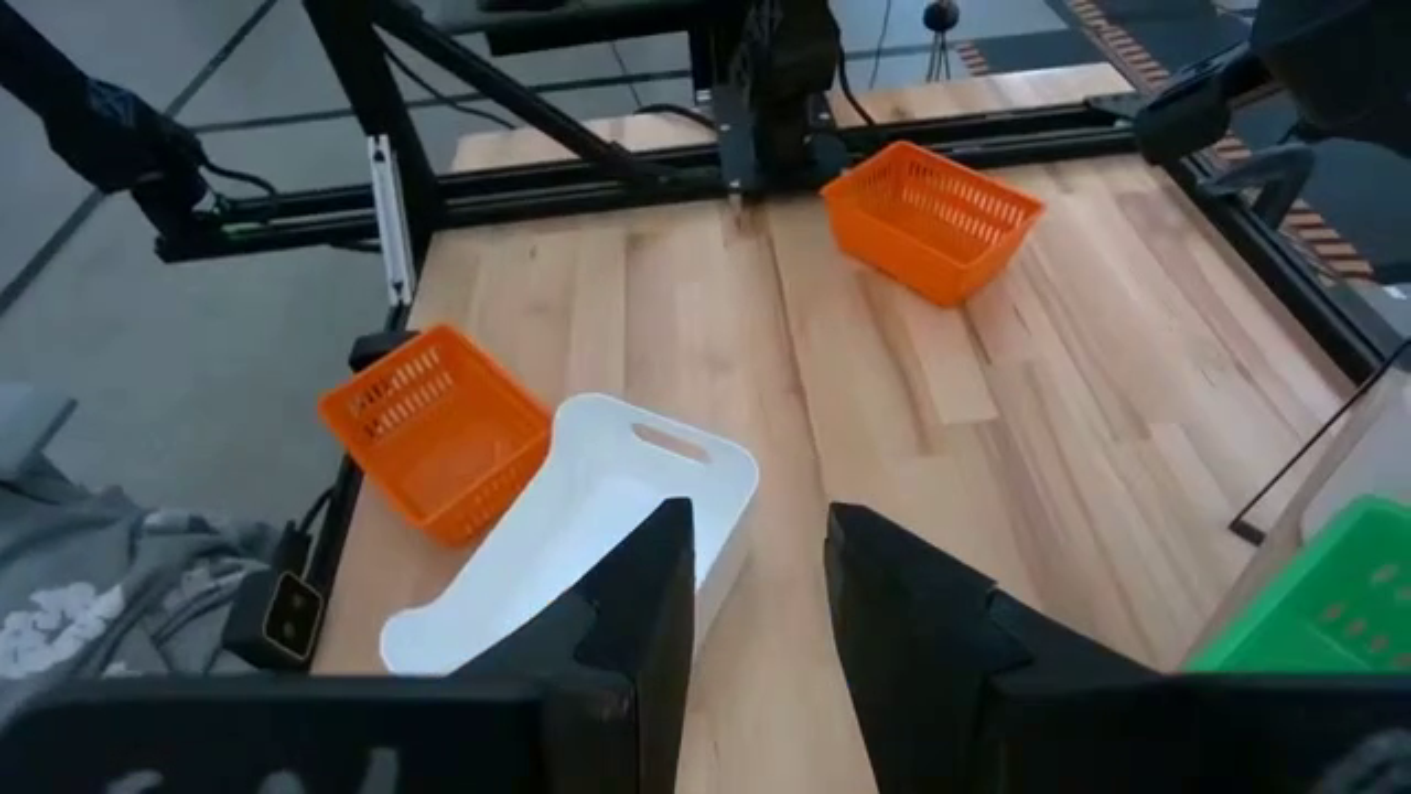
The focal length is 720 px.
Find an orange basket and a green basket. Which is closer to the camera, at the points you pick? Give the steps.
Orange basket: pixel (929, 219), depth ≈ 65.2 cm
Green basket: pixel (1326, 625), depth ≈ 23.9 cm
Comparison: 23.9 < 65.2
Answer: green basket
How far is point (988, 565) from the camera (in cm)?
44.3
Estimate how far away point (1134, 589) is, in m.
0.425
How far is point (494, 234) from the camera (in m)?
0.714
